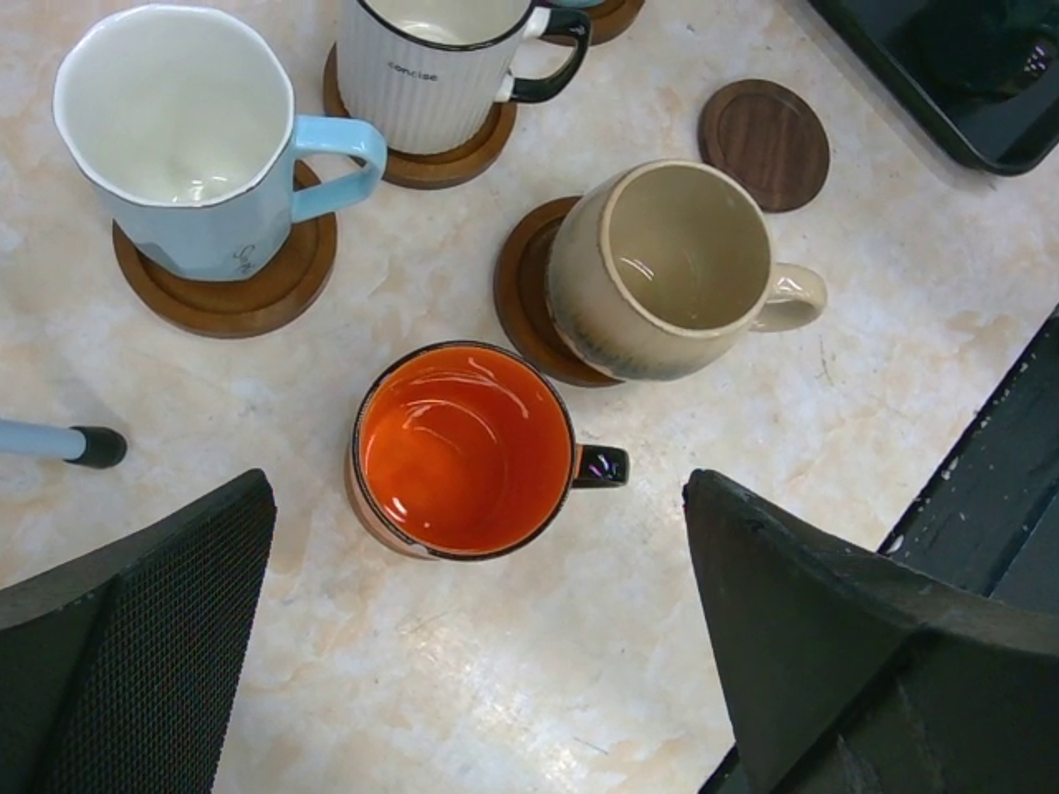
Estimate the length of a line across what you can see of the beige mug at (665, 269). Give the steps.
Physical size ≈ 10.5 cm
Opposite edges: (553, 317), (765, 227)
Size in the image = √((765 - 553)² + (317 - 227)²) = 230 px
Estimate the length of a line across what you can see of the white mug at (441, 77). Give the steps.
Physical size ≈ 11.7 cm
Opposite edges: (338, 77), (573, 77)
Size in the image = 573 - 338 = 235 px
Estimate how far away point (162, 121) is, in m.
0.312
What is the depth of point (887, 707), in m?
0.078
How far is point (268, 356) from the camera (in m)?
0.365
